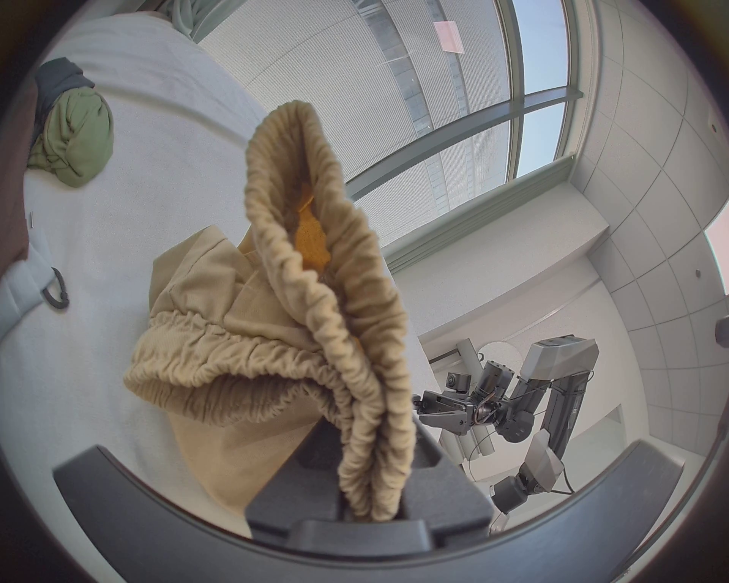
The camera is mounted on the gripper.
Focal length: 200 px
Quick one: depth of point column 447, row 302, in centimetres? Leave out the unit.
191.5

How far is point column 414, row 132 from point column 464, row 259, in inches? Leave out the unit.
52.3

